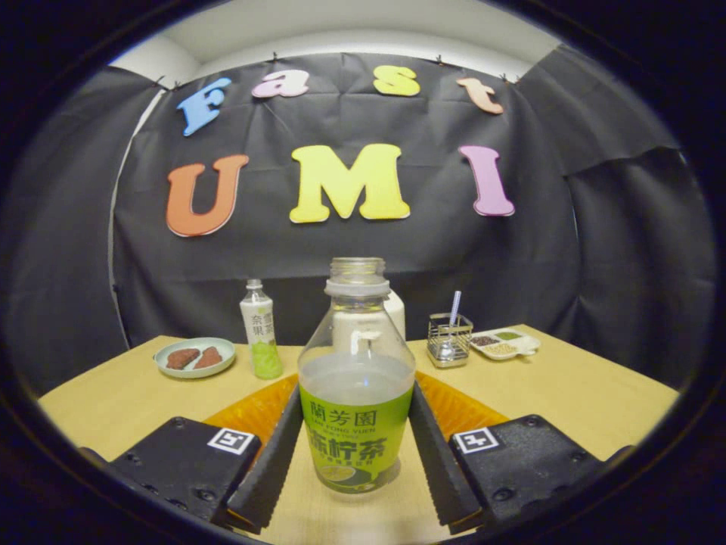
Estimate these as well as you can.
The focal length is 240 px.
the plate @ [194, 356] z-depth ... 43.3 cm
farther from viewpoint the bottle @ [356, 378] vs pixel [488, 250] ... pixel [488, 250]
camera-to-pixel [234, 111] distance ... 59.6 cm
